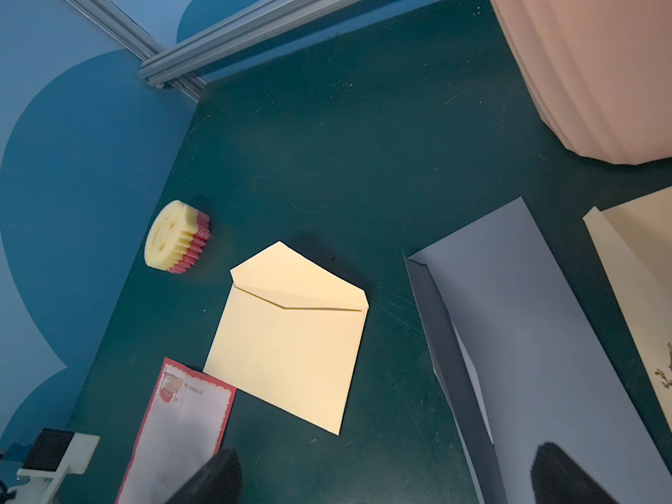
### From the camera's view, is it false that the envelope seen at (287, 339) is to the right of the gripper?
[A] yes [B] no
A

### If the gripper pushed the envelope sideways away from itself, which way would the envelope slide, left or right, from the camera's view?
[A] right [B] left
B

